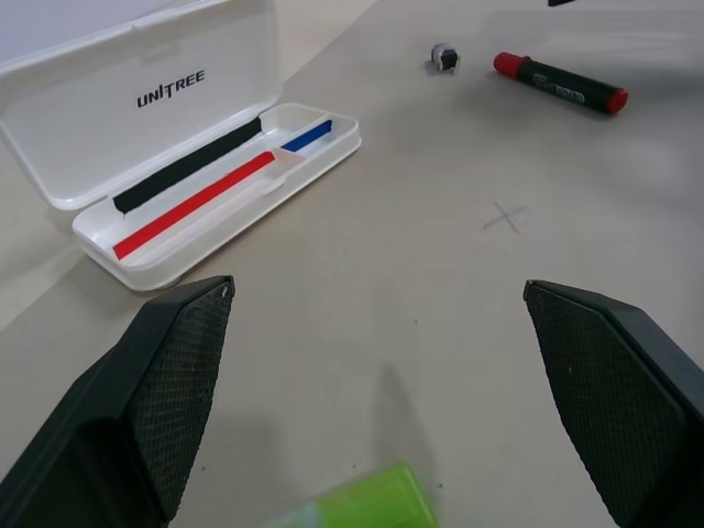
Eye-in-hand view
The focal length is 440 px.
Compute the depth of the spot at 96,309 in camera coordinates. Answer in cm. 21.8 cm
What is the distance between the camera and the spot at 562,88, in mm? 323 mm
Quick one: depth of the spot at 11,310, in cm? 22.5 cm
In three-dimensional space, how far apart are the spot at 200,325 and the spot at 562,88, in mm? 339 mm
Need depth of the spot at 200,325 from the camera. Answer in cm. 8.1 cm
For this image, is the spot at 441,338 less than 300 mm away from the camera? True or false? True
